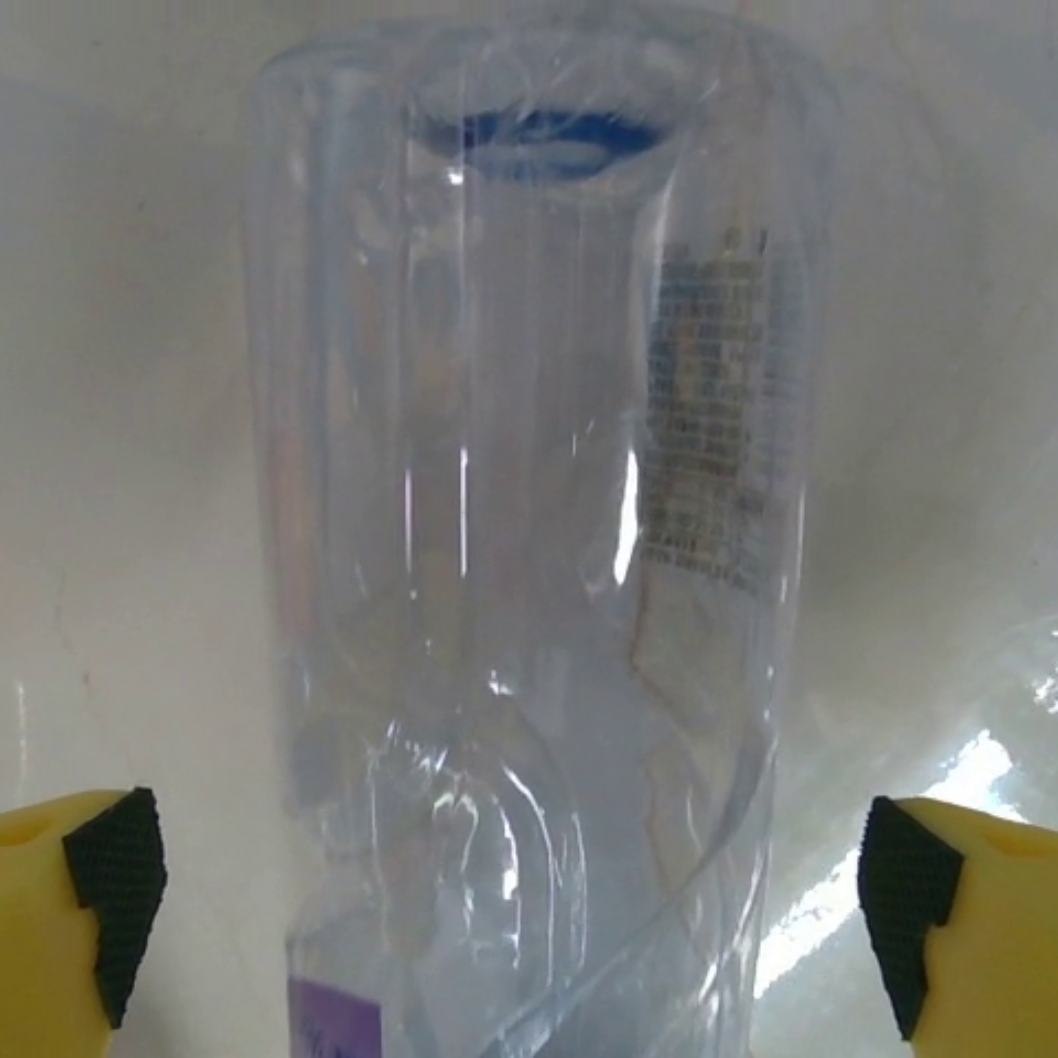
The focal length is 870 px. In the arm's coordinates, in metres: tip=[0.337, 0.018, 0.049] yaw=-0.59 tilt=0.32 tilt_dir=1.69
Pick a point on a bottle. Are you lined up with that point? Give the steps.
Bottle: pixel (536, 225)
Spot straight below the gripper: (560, 713)
Gap right in the picture: about -0.004 m
Gap up in the picture: about 0.067 m
Picture right, in the arm's axes = (cos(yaw), sin(yaw)) = (cos(-0.59), sin(-0.59)) = (0.831, -0.556)
Picture up, in the arm's axes = (-sin(yaw), cos(yaw)) = (0.556, 0.831)
Move = gap right * picture right + gap up * picture up = -0.004 * (0.831, -0.556) + 0.067 * (0.556, 0.831) = (0.034, 0.058) m
New position = tip + move = (0.337, 0.018) + (0.034, 0.058) = (0.371, 0.076) m
Distance to move = sqrt(0.034^2 + 0.058^2) = 0.067 m
Lined up (within 0.02 m)? 0.067 >= 0.02, so no
